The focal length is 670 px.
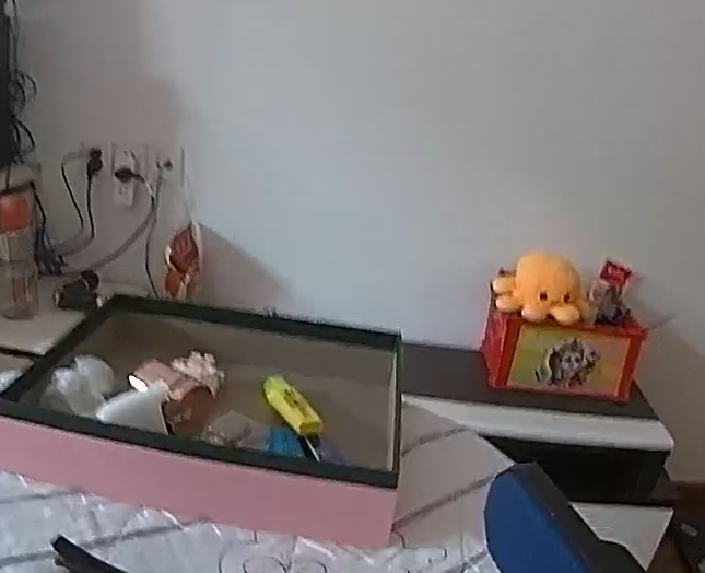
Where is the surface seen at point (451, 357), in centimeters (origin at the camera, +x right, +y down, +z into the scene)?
(22.9, 15.8, 152.0)

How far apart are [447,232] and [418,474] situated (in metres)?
1.061

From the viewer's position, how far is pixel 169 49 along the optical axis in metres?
1.413

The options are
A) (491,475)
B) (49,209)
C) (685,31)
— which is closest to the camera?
(491,475)

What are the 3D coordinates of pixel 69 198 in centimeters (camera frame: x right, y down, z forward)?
(-67.2, -21.3, 150.4)

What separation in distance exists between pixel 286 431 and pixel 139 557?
16.7cm

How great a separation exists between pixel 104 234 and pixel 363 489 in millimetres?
1294

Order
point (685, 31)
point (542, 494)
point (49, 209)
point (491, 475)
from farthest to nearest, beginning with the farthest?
point (49, 209) → point (685, 31) → point (491, 475) → point (542, 494)

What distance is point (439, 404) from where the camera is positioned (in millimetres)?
1306

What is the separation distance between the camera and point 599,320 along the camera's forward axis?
1.416 metres

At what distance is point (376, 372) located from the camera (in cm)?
63.4

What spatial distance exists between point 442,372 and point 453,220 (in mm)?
338

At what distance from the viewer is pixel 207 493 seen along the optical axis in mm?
414

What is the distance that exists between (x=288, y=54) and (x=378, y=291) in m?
0.572

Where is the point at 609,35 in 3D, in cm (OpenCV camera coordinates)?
(60.3, -54.7, 137.3)

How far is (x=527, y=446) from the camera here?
123.7 cm

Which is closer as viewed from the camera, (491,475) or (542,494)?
(542,494)

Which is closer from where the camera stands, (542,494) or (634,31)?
(542,494)

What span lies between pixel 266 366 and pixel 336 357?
68 mm

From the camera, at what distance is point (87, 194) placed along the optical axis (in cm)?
150.0

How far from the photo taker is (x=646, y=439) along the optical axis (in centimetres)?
124.6

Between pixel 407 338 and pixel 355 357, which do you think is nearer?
pixel 355 357

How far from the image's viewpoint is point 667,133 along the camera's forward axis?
56.28 inches
